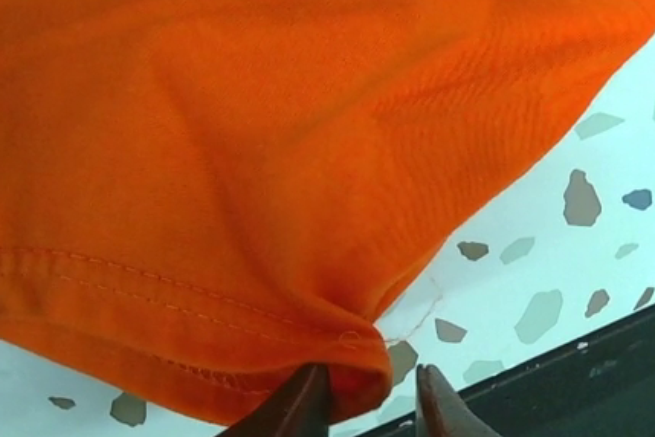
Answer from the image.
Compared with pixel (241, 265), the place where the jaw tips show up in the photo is lower.
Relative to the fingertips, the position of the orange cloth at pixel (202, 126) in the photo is higher.
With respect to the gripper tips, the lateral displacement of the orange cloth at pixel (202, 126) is 3.3 cm to the left.
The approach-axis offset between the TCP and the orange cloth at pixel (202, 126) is 2.4 cm.
